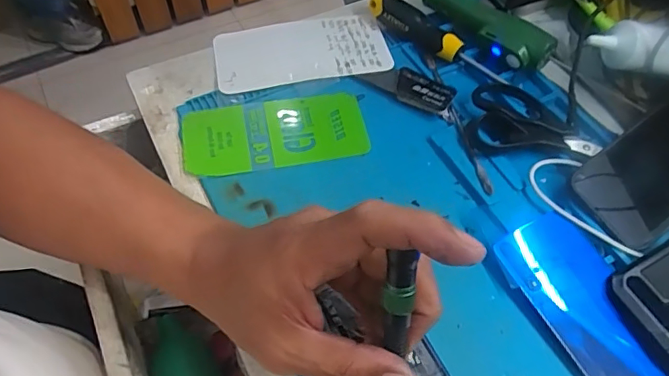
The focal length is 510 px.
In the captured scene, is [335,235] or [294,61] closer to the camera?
[335,235]

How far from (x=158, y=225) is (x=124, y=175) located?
0.159 feet

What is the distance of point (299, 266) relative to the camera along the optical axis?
0.239 meters

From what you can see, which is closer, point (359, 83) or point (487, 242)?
point (487, 242)

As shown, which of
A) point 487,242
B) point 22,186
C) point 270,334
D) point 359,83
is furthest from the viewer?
point 359,83

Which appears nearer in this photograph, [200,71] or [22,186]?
[22,186]

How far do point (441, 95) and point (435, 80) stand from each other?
17 millimetres

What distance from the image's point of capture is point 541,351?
1.120 ft

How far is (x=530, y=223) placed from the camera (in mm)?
382

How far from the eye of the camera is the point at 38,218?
339mm

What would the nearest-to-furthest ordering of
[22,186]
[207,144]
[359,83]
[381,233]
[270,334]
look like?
[381,233] → [270,334] → [22,186] → [207,144] → [359,83]

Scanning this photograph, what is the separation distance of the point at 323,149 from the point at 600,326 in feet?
0.794

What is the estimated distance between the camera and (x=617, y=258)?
37.6 centimetres

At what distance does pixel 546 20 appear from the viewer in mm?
522

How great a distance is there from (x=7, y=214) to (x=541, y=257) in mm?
369

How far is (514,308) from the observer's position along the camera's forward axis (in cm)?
35.7

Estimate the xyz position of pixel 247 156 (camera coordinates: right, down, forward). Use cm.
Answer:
(-7.2, -2.6, 42.4)

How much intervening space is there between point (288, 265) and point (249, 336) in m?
0.052

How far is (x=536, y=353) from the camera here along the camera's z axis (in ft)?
1.121

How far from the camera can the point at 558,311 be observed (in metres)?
0.349

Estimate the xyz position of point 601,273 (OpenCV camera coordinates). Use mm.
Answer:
(192, 62, 370)

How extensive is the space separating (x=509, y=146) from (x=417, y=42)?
0.477ft

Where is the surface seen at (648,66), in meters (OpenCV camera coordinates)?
(0.249, -0.096, 0.408)
